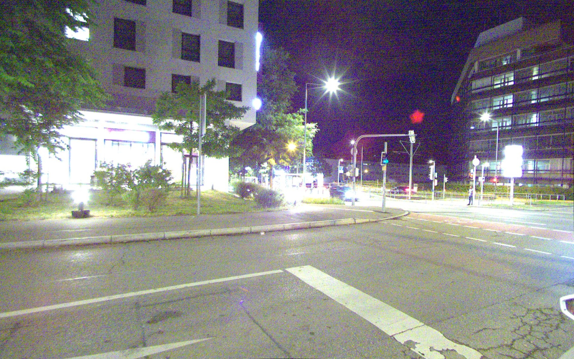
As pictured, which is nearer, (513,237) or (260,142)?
(513,237)

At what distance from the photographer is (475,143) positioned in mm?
57770

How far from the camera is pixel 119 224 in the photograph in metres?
7.24

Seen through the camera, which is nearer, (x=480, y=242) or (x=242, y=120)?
(x=480, y=242)

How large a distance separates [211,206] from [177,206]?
127cm

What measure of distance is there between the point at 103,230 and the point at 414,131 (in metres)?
24.1

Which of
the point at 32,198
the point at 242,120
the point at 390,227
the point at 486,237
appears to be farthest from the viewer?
the point at 242,120

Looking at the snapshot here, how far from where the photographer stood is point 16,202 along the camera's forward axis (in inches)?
378

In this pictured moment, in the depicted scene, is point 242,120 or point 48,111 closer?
point 48,111

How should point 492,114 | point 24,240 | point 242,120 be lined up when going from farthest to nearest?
point 492,114 > point 242,120 > point 24,240

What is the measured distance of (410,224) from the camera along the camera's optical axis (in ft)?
33.4

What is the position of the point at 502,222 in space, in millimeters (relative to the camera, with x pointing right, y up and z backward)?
(8259, -1524, -11422)

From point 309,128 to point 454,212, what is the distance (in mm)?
22367

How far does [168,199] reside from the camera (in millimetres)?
12593

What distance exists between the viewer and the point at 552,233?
9.11m

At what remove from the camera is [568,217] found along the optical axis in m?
14.2

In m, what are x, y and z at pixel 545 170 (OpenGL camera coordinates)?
(42.10, 1.85, -48.41)

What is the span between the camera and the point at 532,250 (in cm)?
660

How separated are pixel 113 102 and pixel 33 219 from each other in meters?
13.3

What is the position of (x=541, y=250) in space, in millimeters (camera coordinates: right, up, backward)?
(5675, -1497, -6627)

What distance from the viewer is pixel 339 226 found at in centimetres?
936

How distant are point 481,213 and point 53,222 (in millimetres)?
17364

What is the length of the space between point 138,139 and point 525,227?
2047 centimetres
